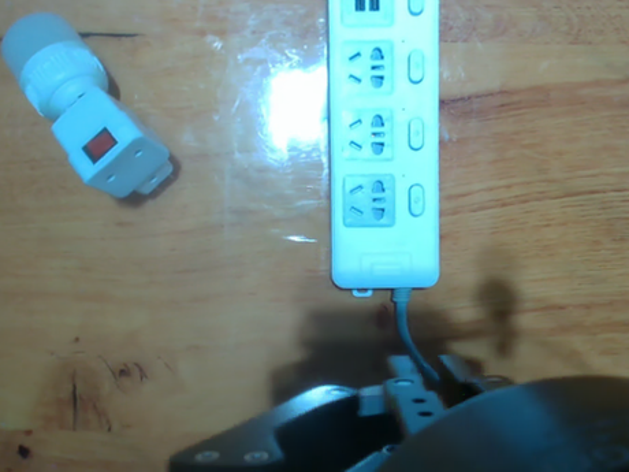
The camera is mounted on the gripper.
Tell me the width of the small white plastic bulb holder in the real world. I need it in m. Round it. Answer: I'd say 0.04 m.
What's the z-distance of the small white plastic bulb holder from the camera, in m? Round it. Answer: It's about 0.35 m away.
